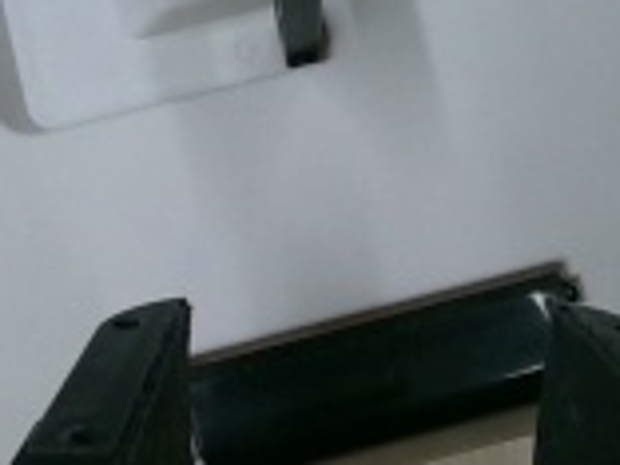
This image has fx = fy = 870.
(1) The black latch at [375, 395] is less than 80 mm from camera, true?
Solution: no
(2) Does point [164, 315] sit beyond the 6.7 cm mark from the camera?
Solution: yes
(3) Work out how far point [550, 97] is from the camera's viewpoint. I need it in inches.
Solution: roughly 6.1 in
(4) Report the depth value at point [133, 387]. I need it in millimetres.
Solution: roughly 81 mm
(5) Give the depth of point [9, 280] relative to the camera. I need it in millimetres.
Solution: roughly 146 mm
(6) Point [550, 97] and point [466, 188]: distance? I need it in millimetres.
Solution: roughly 22 mm
